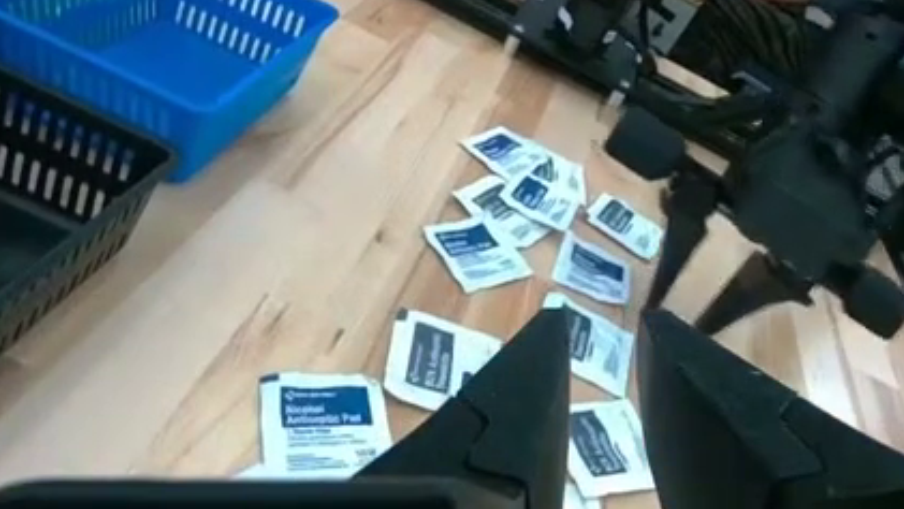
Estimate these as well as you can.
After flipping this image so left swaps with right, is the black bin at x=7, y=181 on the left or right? right
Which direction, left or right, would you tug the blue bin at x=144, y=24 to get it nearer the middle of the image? right
